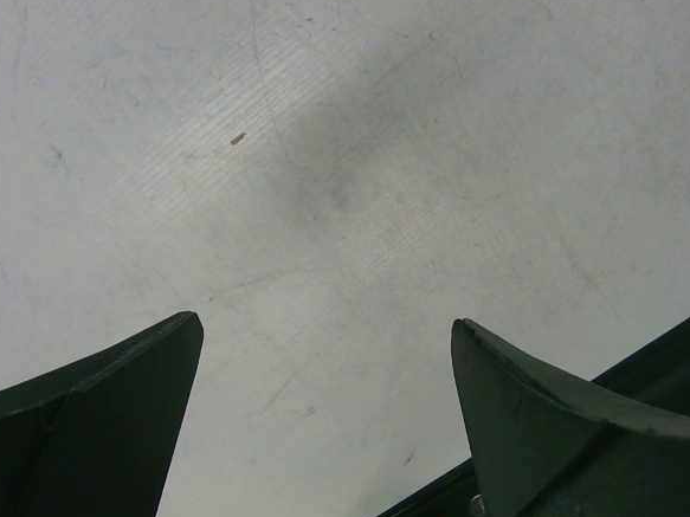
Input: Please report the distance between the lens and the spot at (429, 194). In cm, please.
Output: 34.6 centimeters
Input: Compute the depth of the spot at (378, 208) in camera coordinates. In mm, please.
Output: 346 millimeters
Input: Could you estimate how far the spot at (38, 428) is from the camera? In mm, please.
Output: 70 millimeters
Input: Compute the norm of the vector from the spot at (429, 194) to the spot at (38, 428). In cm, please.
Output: 30.5 centimeters
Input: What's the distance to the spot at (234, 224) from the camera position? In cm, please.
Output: 34.2 centimeters
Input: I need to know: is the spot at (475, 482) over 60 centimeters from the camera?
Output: no
